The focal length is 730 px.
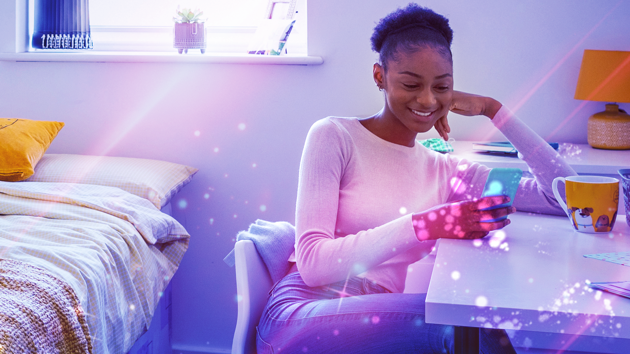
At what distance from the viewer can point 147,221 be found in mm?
2198

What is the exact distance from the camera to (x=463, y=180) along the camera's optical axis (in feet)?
5.65

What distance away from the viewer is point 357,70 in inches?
104

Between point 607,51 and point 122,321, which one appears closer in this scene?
point 122,321

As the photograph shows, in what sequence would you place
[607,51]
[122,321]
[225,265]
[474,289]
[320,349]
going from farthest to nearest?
[225,265]
[607,51]
[122,321]
[320,349]
[474,289]

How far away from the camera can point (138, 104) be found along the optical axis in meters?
2.81

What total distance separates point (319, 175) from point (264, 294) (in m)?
0.27

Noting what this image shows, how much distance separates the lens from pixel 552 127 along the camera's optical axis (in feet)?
8.24

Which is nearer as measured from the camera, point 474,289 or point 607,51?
point 474,289

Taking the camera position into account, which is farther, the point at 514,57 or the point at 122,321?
the point at 514,57

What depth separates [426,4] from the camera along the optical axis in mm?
2597

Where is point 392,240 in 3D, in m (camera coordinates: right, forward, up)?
(0.15, 1.35, -0.12)

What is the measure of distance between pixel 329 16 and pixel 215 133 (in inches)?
23.7

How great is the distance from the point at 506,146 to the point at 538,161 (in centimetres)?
61

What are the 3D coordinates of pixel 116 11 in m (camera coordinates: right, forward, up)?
(-0.80, 3.03, 0.67)

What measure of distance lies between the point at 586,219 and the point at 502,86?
1.24 meters

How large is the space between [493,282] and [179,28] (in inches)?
81.7

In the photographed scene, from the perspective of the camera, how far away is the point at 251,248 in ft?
4.84

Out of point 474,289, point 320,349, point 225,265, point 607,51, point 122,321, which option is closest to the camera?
point 474,289

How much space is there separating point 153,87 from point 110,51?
0.33 m

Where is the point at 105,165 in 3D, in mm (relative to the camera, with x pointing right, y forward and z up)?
(-714, 2507, 36)

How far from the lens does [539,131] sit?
8.27 ft

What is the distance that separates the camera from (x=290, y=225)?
167 centimetres
